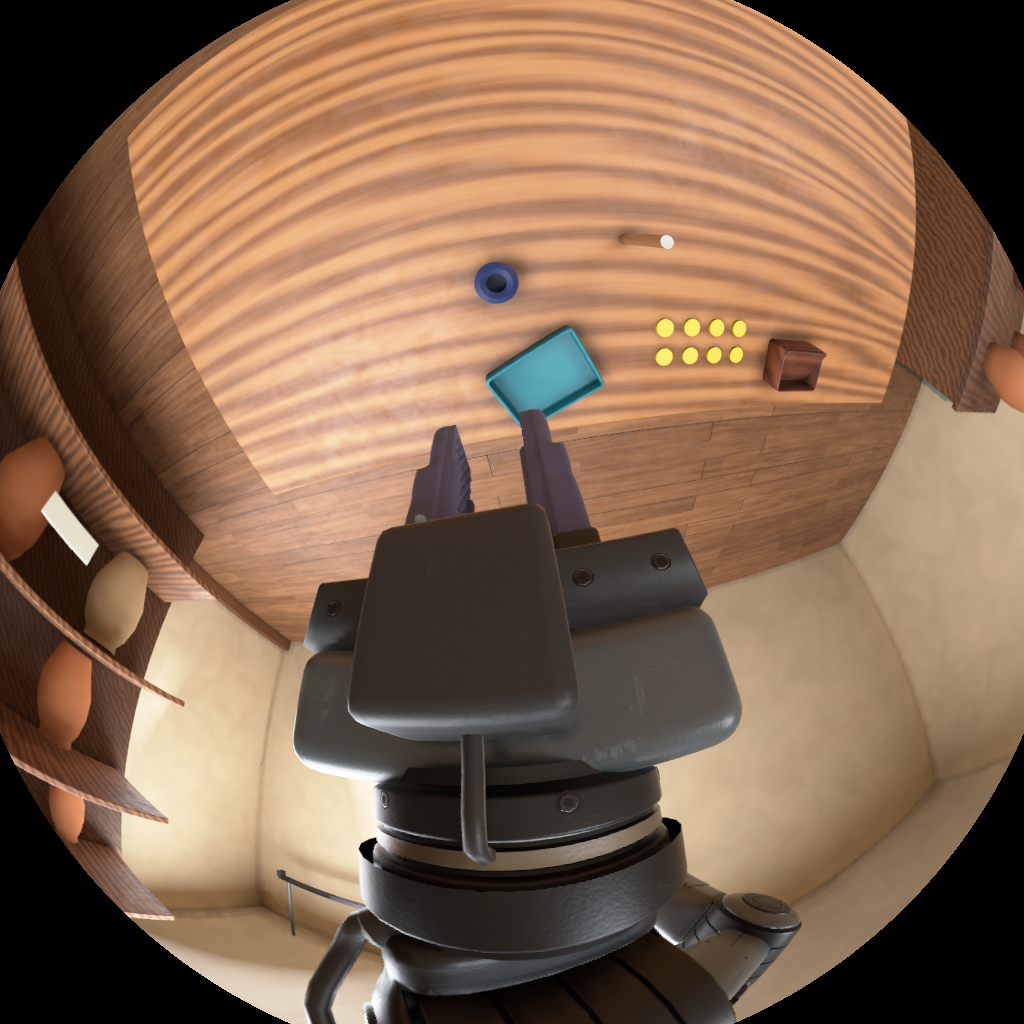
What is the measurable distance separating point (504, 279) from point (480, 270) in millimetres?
48

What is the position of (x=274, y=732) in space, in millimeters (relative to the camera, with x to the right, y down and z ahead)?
(-2343, 2176, 2221)

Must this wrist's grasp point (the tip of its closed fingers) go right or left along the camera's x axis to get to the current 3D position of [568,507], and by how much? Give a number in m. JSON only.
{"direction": "right", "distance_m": 0.025}

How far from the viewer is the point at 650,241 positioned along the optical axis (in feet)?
0.864

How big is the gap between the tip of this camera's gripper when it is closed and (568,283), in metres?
0.375

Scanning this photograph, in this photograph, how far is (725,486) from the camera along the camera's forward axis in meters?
1.773

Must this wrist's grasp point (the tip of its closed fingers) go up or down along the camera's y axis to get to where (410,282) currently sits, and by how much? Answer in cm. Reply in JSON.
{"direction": "up", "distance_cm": 27.9}

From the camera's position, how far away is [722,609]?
8.169 feet

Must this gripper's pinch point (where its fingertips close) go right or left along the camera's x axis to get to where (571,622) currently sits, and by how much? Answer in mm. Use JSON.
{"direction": "right", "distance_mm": 20}

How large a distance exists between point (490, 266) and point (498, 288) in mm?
50

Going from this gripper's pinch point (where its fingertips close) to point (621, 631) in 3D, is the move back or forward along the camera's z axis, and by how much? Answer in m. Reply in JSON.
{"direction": "back", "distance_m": 0.096}

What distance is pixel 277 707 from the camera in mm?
2418

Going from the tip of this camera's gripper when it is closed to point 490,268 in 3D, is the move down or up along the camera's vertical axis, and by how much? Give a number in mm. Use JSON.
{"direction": "up", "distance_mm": 266}

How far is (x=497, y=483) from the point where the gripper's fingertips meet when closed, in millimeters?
1500

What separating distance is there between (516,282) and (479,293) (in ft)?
0.160

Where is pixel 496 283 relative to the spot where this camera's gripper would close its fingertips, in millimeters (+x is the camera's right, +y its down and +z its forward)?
(-12, -275, 225)

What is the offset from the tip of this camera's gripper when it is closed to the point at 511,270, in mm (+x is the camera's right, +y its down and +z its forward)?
(8, -266, 187)

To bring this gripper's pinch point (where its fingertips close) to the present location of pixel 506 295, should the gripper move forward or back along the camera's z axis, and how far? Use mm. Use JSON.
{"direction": "forward", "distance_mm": 208}

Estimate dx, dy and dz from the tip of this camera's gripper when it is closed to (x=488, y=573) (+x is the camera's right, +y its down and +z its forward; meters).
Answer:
(0.005, 0.041, -0.107)

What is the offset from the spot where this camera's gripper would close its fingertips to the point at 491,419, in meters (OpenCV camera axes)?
(-0.025, -0.119, 0.383)
